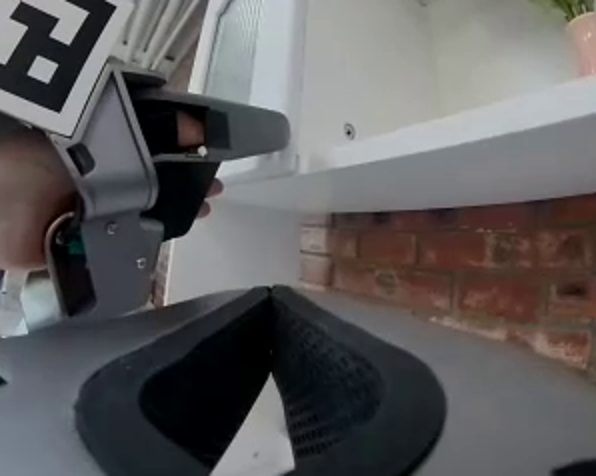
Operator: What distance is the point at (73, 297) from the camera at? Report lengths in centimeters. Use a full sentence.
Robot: In camera coordinates, the point at (73, 297) has a depth of 12.2 cm.
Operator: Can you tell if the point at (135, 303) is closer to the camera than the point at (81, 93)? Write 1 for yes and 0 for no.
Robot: 0
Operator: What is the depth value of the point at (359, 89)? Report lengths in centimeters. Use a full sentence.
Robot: By my estimate, the point at (359, 89) is 25.6 cm from the camera.
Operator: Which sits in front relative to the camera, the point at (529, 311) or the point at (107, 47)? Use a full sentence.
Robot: Comparing the point at (529, 311) and the point at (107, 47), the smaller distance from the camera belongs to the point at (107, 47).
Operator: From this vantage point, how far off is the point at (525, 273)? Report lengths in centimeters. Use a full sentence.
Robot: From the lens, the point at (525, 273) is about 34.6 cm away.
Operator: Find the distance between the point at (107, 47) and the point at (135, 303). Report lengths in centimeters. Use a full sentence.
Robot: The direct distance between the point at (107, 47) and the point at (135, 303) works out to 11.4 cm.
